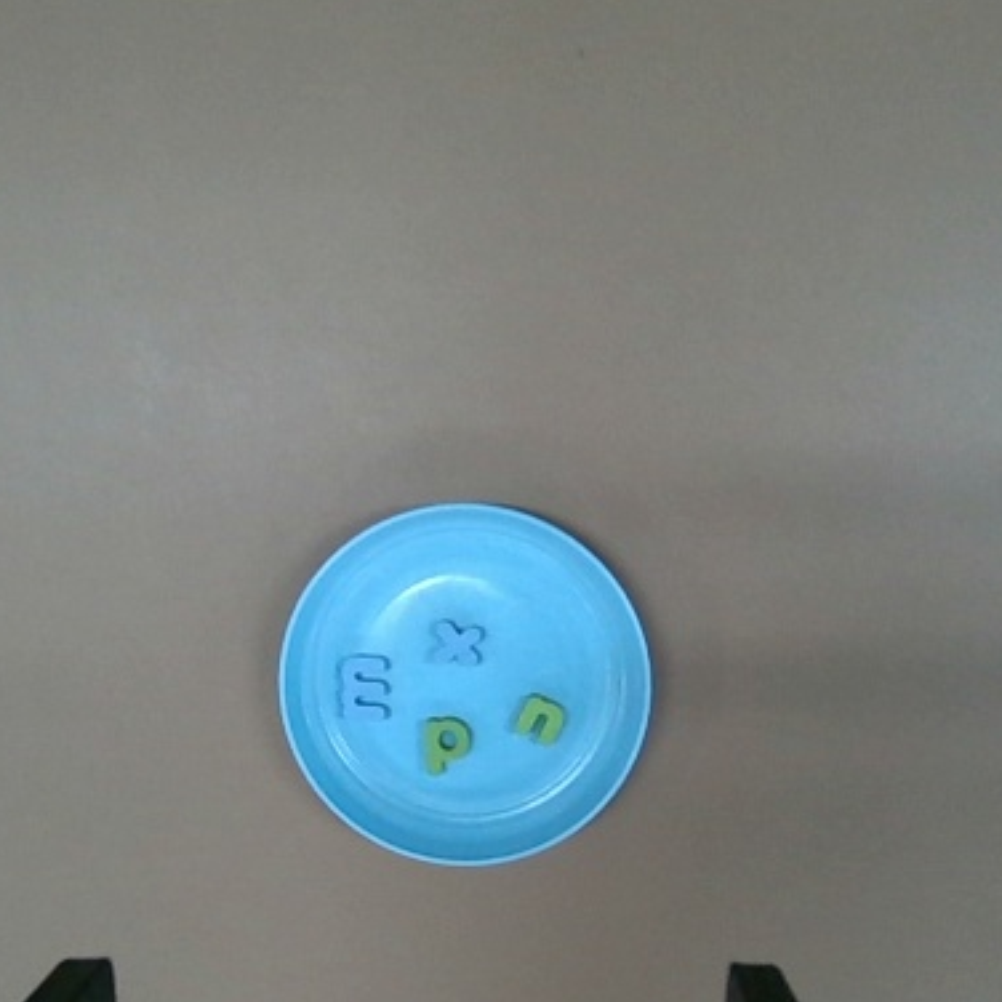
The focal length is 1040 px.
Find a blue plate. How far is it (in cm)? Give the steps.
Pixel: (542, 795)
Edge pixels: (278, 684), (651, 684)
Size in the image = 651 − 278 = 373 px
Physical size ≈ 20.1 cm
Depth = focal length × physical size / size in the image = 1040 × 20.1 / 373 = 56.0 cm
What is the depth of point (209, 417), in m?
0.558
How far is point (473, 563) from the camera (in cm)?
56.3
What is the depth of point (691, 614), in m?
0.570
